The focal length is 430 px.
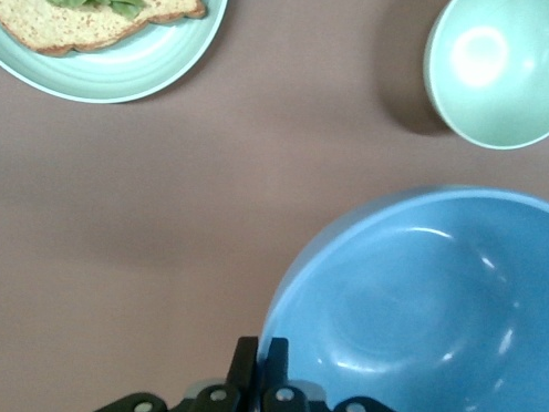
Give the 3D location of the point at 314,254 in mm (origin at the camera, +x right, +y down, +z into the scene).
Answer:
(13, 15, 135)

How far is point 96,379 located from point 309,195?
0.282 metres

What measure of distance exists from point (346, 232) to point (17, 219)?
34.6cm

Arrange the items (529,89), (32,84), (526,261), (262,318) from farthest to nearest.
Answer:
(262,318)
(529,89)
(32,84)
(526,261)

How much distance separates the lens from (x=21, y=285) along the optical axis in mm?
395

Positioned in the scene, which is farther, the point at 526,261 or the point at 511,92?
the point at 511,92

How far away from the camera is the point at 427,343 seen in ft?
0.641

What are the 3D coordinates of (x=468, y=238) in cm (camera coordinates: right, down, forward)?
(8.1, 1.4, 17.6)

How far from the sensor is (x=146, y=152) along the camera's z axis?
0.367m

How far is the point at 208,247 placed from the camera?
1.298 feet

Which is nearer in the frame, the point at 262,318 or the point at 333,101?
the point at 333,101

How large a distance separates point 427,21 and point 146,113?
0.799 feet

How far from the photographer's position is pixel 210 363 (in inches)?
17.05

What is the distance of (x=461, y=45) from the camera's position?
350 millimetres

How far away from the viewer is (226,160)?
37.4 centimetres

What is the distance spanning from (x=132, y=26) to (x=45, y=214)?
0.178 m

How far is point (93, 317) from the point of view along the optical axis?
40.9cm

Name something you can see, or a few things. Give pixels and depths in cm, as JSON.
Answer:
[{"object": "tilted blue bowl", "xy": [452, 321], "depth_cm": 19.2}]
